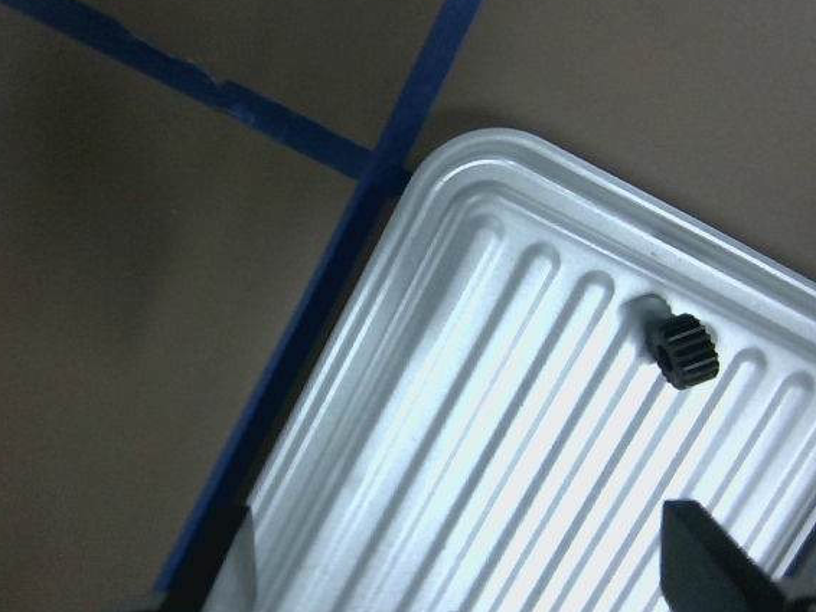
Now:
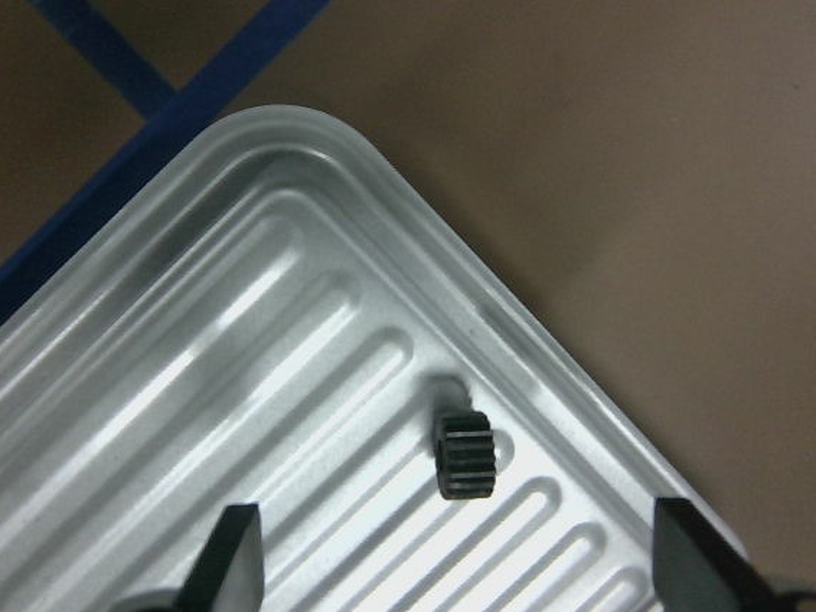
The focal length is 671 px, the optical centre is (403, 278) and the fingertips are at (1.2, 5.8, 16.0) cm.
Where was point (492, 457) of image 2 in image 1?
[710, 345]
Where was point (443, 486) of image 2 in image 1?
[675, 380]
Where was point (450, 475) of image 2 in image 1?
[682, 370]
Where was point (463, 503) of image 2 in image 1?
[687, 390]
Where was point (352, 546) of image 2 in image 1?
[611, 449]
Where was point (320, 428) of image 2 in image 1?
[559, 368]
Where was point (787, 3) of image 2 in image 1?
out of view
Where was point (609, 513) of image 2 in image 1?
[809, 360]
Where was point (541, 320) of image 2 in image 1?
[706, 221]
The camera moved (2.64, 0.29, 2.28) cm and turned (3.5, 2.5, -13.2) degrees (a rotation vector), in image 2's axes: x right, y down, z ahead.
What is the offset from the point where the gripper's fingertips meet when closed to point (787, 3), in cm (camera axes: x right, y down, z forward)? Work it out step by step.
In image 1: out of view, so can't triangulate
Depth by eye ≈ 17.8 cm
Right of the camera = (x − centre x) × depth ÷ focal length = (787 − 403) × 17.8 ÷ 671 = 10.2 cm
Down from the camera = (y − centre y) × depth ÷ focal length = (3 − 278) × 17.8 ÷ 671 = -7.3 cm
From the fingertips = (right, down, depth) − fingertips = (10.2, -7.3, 17.8) − (1.2, 5.8, 16.0) = (9.0, -13.1, 1.8) cm
Between the fingers? no
